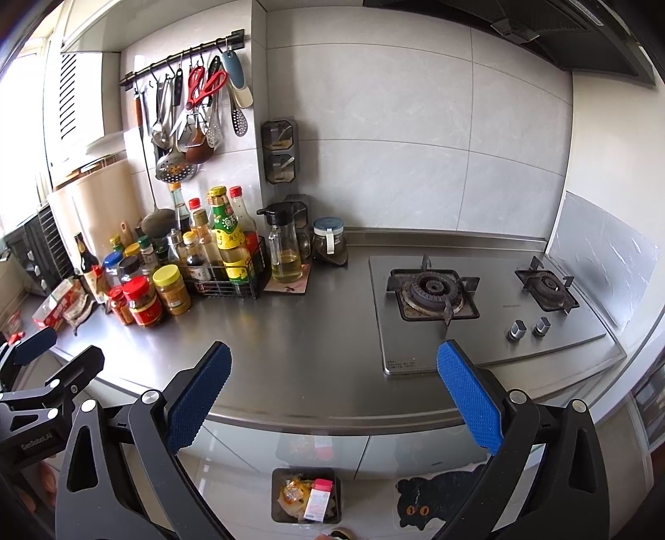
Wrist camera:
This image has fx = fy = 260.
<question>Compare the depth of point <311, 169> and point <489, 417>; which is closer to the camera?
Options: point <311, 169> | point <489, 417></question>
<answer>point <489, 417></answer>
<question>Pick the farther one: point <335, 219> or point <397, 410>.
Options: point <335, 219> | point <397, 410></question>
<answer>point <335, 219></answer>
<question>How far is point <289, 401> from me, looking through this camera?
Options: 198 mm | 381 mm</question>
<answer>381 mm</answer>
<question>how far away is point <466, 448> from the camera in this shot
Options: 563 mm | 1193 mm</question>
<answer>563 mm</answer>
<question>Can you tell how far point <123, 237> is from the camera?
Options: 572 mm | 2242 mm | 1133 mm | 4439 mm</question>
<answer>572 mm</answer>
<question>how far is it point <466, 448> to point <335, 219>
Options: 821 mm | 1461 mm | 2598 mm | 4621 mm</question>
<answer>821 mm</answer>
